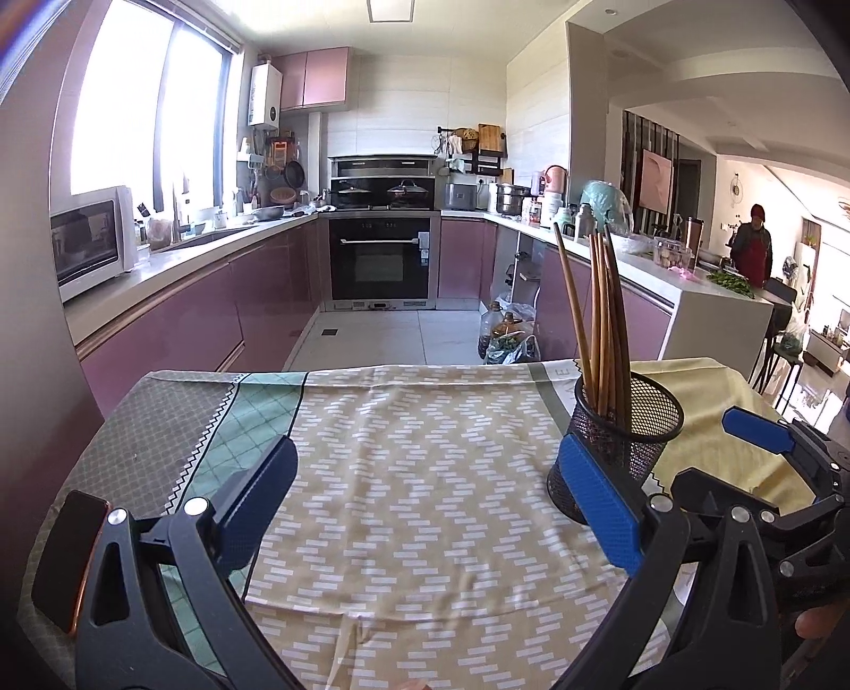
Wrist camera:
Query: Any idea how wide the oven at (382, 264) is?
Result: approximately 0.82 m
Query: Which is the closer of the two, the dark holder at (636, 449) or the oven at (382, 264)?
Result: the dark holder
